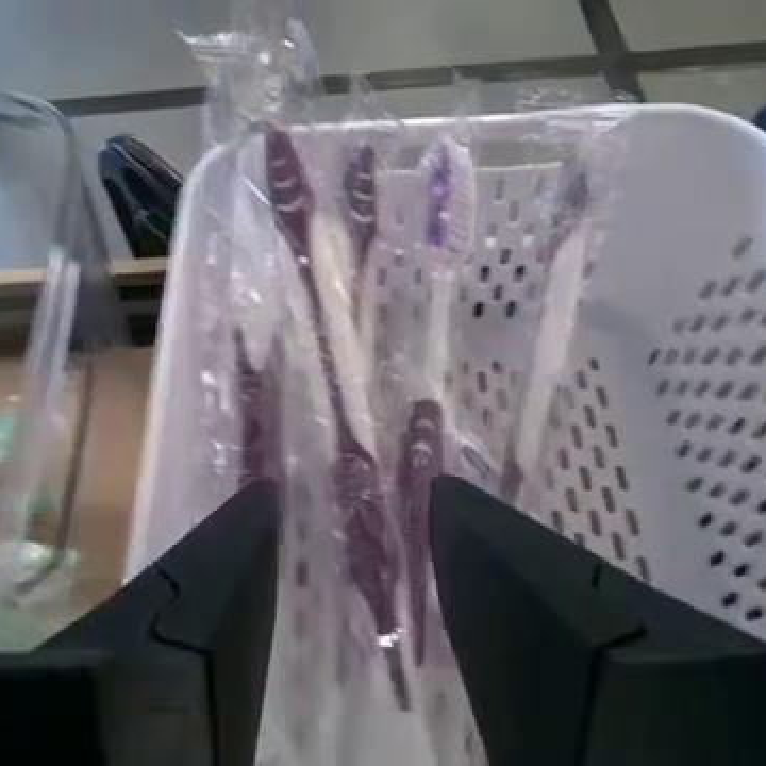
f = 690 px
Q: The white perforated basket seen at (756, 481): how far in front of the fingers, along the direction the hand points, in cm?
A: Looks like 5.7cm.
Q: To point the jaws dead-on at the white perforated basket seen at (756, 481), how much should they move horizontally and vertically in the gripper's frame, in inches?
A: The gripper should go 4.1in right and 1.1in down.
